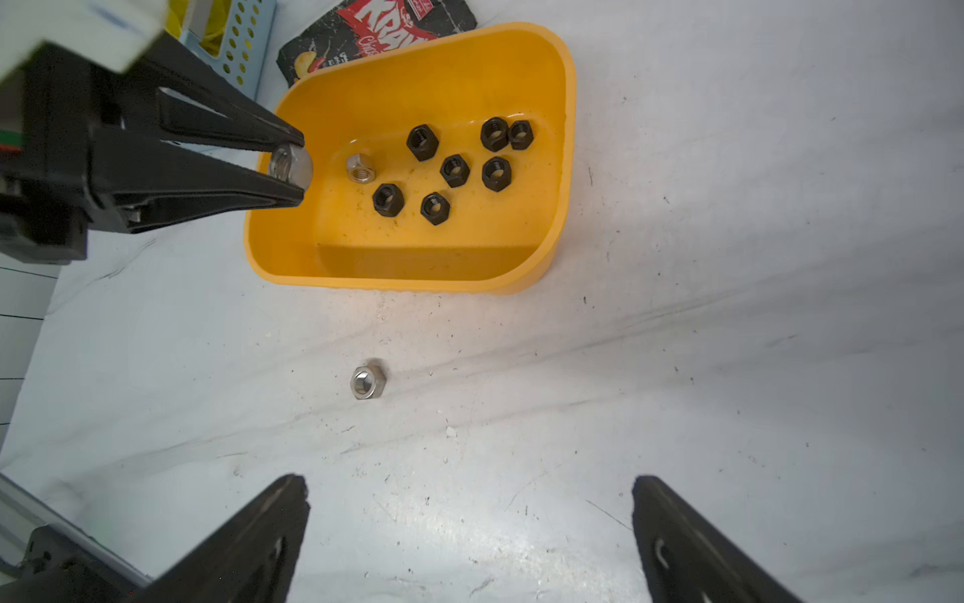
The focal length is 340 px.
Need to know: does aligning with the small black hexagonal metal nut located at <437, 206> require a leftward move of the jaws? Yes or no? Yes
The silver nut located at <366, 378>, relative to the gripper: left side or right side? Left
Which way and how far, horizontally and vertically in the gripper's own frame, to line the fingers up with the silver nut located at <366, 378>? Left by 8.5 cm, down by 8.4 cm
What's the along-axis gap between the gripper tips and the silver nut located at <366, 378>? ~15.4 cm
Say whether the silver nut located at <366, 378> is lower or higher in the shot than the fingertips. Higher
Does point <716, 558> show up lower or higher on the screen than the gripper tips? Lower
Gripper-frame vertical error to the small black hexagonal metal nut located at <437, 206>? Up by 2.9 cm
